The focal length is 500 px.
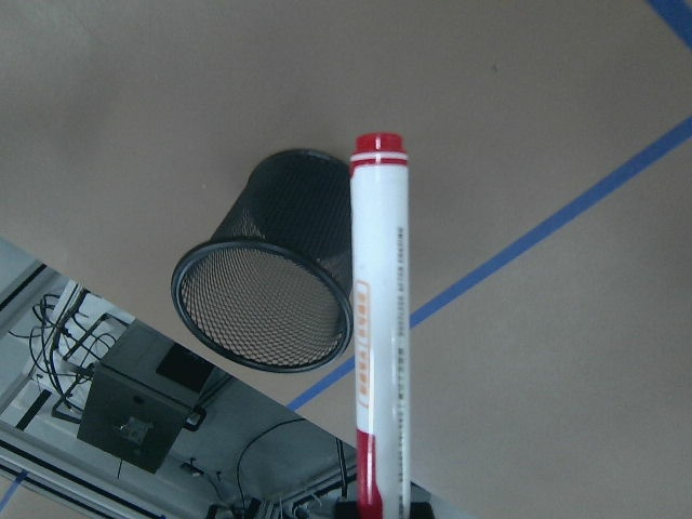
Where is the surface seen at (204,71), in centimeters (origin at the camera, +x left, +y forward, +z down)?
(8.1, 28.9, -10.9)

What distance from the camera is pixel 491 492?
0.51 meters

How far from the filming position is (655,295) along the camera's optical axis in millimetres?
322

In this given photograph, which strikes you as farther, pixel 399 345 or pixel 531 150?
pixel 531 150

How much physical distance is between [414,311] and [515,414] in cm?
14.0

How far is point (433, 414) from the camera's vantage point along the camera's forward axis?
447mm

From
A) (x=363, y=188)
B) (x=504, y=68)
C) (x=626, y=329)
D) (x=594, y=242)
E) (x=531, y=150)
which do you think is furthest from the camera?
(x=626, y=329)

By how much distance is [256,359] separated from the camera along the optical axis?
0.28 metres

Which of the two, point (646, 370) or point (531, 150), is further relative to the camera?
point (646, 370)

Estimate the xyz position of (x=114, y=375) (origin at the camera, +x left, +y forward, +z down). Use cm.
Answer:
(69.7, 150.7, 34.3)

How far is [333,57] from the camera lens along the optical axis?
0.27 meters

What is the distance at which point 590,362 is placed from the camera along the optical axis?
1.215 ft

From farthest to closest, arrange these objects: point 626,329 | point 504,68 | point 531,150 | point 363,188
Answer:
point 626,329 → point 531,150 → point 504,68 → point 363,188

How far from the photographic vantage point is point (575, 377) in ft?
1.26

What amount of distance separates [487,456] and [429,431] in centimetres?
6.1

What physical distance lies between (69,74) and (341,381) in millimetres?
306

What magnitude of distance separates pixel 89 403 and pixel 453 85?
1.72 m

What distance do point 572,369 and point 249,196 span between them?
0.27 metres

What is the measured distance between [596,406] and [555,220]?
7.26 inches

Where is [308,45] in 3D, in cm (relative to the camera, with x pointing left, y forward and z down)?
(2.0, 26.8, -11.5)

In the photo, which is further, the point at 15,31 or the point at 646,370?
the point at 646,370

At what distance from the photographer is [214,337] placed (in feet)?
0.92

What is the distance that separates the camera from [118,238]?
38.9 cm
